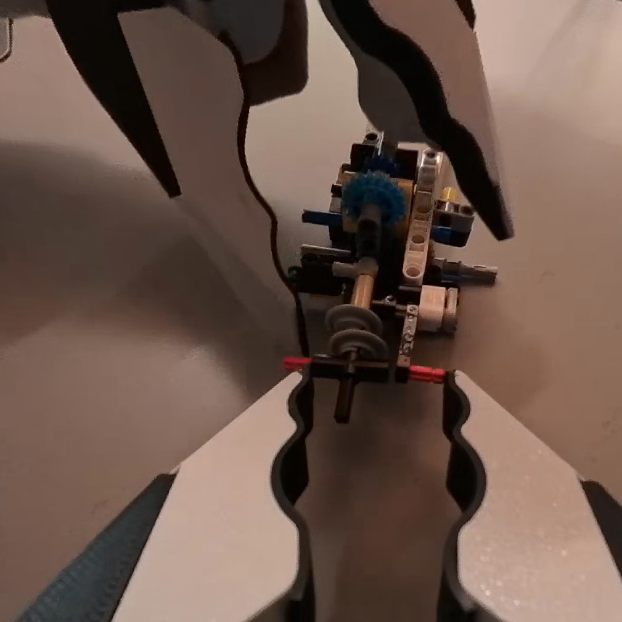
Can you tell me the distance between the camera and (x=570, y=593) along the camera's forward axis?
2.33 inches

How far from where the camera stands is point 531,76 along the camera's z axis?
31.8 cm

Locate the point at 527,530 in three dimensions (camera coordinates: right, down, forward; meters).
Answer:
(0.035, 0.036, 0.071)

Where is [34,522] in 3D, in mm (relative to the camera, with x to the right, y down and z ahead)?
(-94, 75, 174)

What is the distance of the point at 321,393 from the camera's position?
194mm

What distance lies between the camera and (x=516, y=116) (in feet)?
0.966

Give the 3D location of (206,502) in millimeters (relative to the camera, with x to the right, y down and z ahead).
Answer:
(-18, 34, 84)

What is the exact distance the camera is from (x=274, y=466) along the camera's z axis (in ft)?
0.300

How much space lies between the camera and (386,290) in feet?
0.585

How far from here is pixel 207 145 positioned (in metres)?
0.151

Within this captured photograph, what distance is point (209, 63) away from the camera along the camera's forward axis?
150 millimetres

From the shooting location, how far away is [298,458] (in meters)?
0.101
